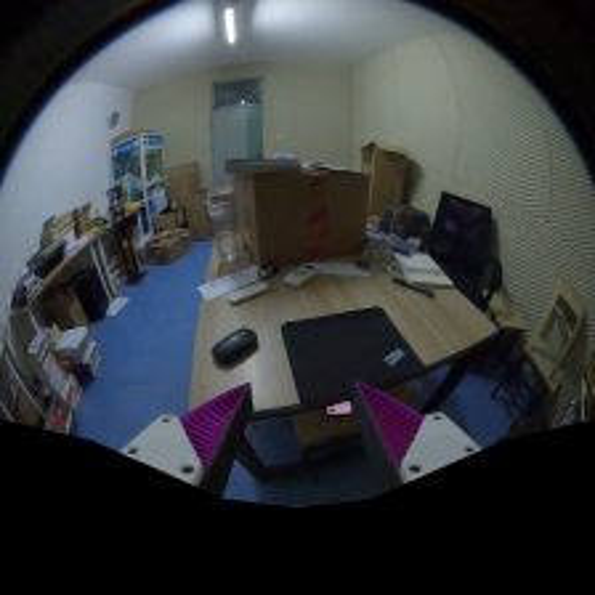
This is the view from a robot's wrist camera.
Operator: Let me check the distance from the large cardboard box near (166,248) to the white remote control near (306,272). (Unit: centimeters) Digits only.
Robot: 239.1
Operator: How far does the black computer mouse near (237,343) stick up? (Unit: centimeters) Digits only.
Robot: 2.8
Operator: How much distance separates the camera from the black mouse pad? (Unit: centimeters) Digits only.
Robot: 44.2
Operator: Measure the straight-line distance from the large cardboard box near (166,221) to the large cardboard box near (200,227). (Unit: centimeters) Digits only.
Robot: 53.8
